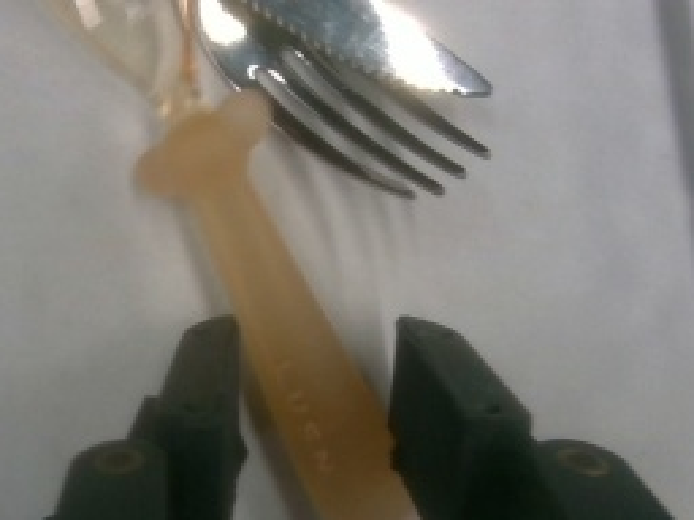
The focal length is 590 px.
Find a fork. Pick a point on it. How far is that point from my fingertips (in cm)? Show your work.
Where the fingertips would meet: pixel (311, 360), depth ≈ 11.2 cm
Fork: pixel (258, 55), depth ≈ 10.9 cm
Forward = object depth - fingertip depth = 10.9 - 11.2 = -0.3 cm
Right of the fingertips ≈ -1.0 cm
Down from the fingertips ≈ -5.7 cm
Straight-line distance = √(forward² + right² + down²) = √((-0.3)² + (-1.0)² + (-5.7)²) = 5.8 cm
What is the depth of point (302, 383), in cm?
10.2
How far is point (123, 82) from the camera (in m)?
0.11
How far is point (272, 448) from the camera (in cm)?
11.1
